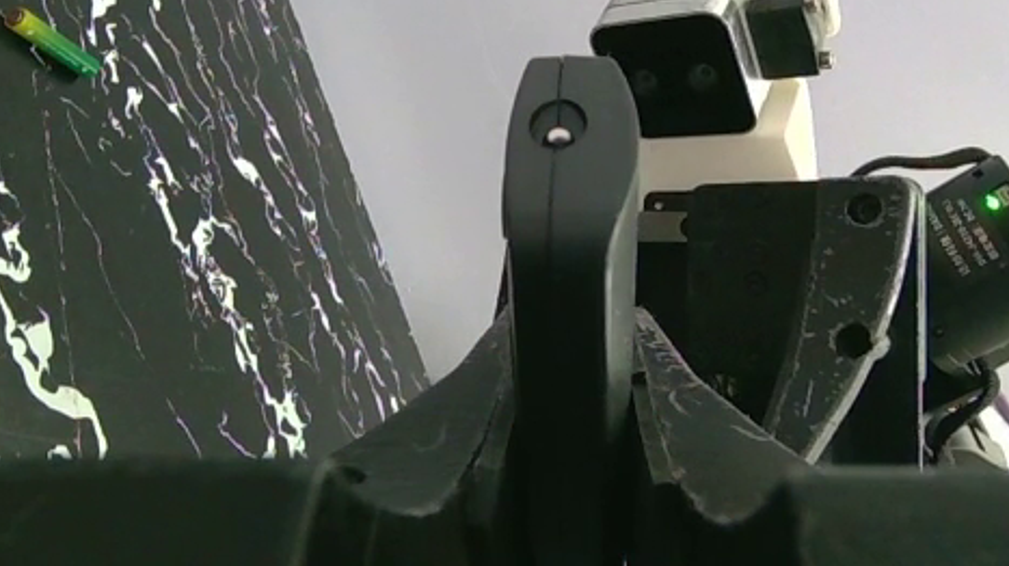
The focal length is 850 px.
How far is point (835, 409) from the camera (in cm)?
17.1
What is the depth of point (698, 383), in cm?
10.6
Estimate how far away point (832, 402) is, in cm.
17.2
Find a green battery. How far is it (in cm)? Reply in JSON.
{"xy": [24, 22], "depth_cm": 34.7}
